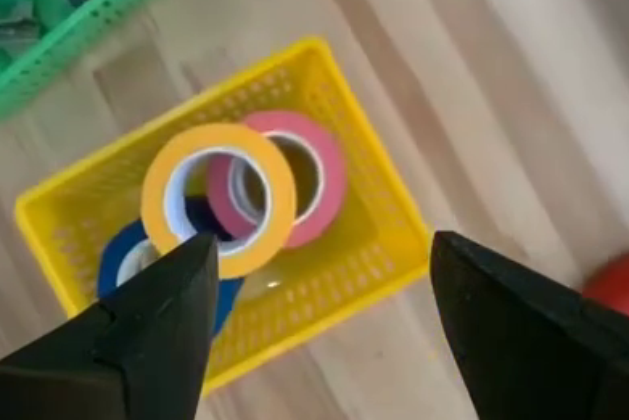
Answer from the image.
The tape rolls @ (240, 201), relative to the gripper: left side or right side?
left

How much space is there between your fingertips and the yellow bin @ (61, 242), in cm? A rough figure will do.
17

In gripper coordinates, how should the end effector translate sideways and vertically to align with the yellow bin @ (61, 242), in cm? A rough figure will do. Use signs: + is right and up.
[-11, -6]

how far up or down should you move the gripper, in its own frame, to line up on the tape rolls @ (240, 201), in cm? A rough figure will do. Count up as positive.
-4

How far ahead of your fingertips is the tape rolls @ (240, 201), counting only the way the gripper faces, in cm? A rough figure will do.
11

